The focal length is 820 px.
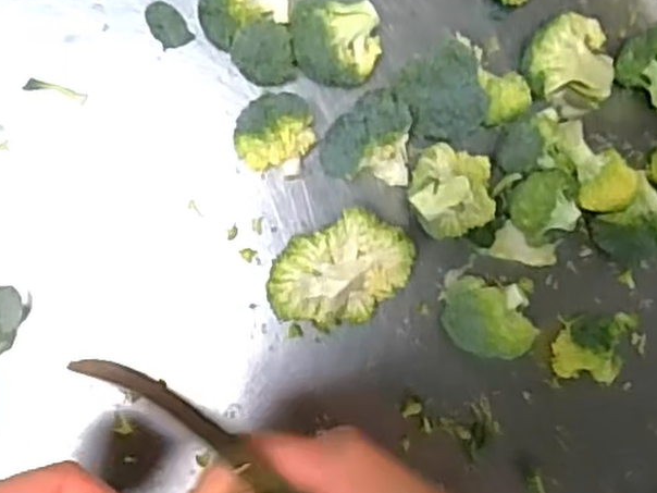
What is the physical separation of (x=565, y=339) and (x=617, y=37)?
193mm

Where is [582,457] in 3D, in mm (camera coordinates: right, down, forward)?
(160, 133, 518)

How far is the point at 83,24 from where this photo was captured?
0.472m

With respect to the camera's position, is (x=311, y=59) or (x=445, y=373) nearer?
(x=311, y=59)

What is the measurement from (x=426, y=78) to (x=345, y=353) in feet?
0.554

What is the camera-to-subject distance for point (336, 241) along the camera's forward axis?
47.0 centimetres

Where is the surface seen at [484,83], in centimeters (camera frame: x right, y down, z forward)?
(9.1, -9.5, 47.5)

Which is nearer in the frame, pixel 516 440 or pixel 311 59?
pixel 311 59

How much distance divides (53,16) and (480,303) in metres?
0.297

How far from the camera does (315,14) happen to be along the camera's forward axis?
1.475ft

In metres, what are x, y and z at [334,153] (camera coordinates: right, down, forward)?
(0.004, -0.053, 0.466)

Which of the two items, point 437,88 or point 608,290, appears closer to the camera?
point 437,88

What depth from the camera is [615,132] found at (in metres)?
0.522

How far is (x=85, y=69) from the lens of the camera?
47.3 cm

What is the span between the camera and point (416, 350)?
50.1 centimetres

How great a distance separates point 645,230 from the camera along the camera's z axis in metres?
0.477

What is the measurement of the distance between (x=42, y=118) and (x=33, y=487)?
226 mm

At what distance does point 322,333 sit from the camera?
1.610 feet

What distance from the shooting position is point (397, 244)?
45.6cm

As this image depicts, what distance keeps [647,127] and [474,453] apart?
9.12 inches

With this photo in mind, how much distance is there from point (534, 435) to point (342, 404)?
0.124m
